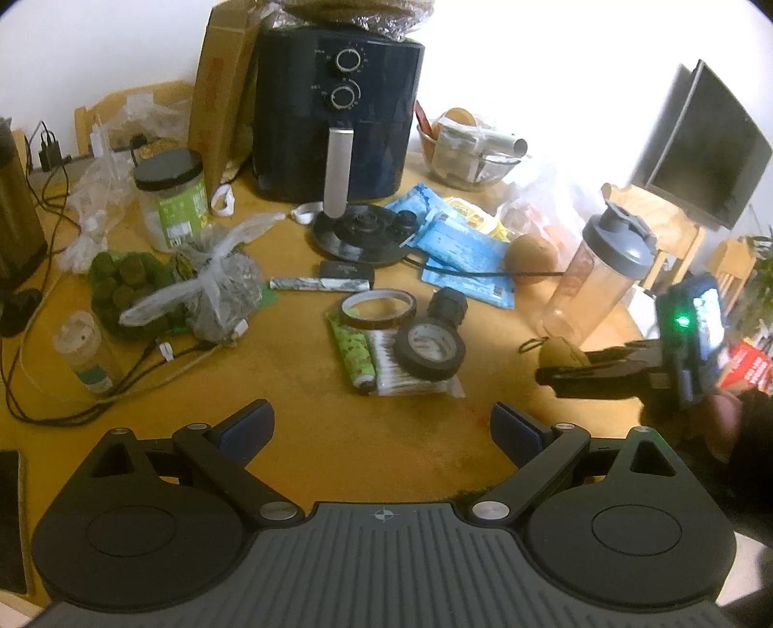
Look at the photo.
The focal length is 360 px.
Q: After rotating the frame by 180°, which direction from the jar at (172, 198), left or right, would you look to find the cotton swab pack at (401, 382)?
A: Left
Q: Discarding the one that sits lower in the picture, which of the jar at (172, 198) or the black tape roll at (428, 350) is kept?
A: The jar
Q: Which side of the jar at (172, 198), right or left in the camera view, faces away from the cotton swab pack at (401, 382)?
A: Left
